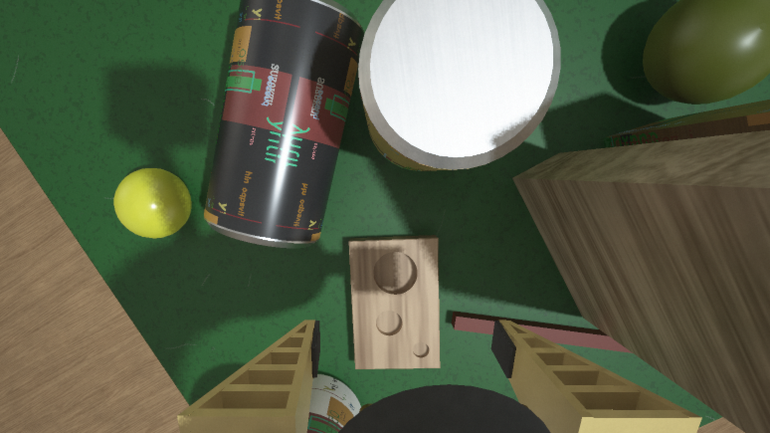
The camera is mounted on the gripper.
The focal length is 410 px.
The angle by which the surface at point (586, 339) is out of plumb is 90°.
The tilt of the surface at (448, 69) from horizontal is 0°.
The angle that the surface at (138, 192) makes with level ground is 22°.
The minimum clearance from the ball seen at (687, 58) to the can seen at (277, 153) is 6 inches.
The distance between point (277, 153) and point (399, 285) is 5 inches.
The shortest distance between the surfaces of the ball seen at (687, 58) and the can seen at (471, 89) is 3 inches.
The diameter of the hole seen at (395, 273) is 1 inch.
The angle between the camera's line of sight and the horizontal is 84°.
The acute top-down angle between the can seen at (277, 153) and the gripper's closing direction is 77°.
